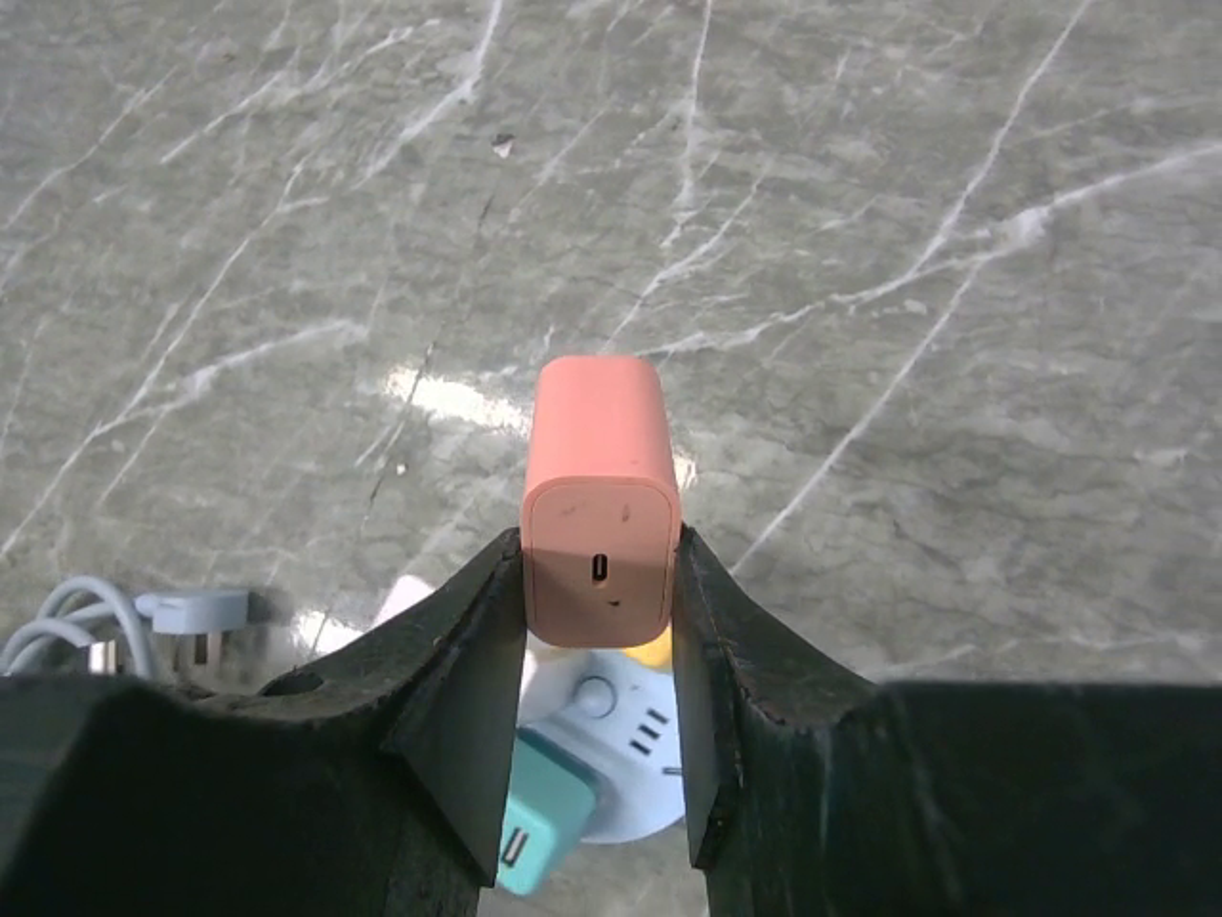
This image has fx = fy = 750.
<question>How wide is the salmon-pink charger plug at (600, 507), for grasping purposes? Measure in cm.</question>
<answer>Somewhere near 2.6 centimetres.</answer>
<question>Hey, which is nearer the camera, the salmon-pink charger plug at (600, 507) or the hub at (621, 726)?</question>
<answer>I'd say the salmon-pink charger plug.</answer>
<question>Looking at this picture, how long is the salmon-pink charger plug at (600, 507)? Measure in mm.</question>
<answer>59 millimetres, roughly.</answer>
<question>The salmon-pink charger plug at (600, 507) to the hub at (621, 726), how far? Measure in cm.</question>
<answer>roughly 14.7 centimetres</answer>
